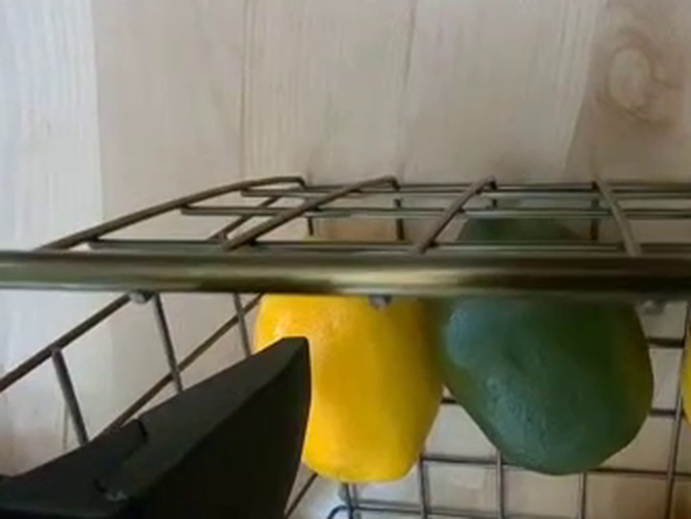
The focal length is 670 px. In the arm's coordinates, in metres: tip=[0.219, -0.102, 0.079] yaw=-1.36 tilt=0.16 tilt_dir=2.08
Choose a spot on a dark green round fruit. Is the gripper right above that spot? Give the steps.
Dark green round fruit: at (544, 358)
Going straight down, the gripper lands at: (507, 198)
Error right in the image ~ 0.011 m
Error up in the image ~ -0.024 m
Image right, in the arm's axes = (cos(yaw), sin(yaw)) = (cos(-1.36), sin(-1.36)) = (0.209, -0.978)
Image up, in the arm's axes = (-sin(yaw), cos(yaw)) = (0.978, 0.209)
Move = error right * image right + error up * image up = 0.011 * (0.209, -0.978) + (-0.024) * (0.978, 0.209) = (-0.021, -0.016) m
Goal = tip + move = (0.219, -0.102) + (-0.021, -0.016) = (0.198, -0.118) m
Distance to move = sqrt((-0.021)**2 + (-0.016)**2) = 0.026 m
Lined up (within 0.02 m)? 0.026 >= 0.02, so no
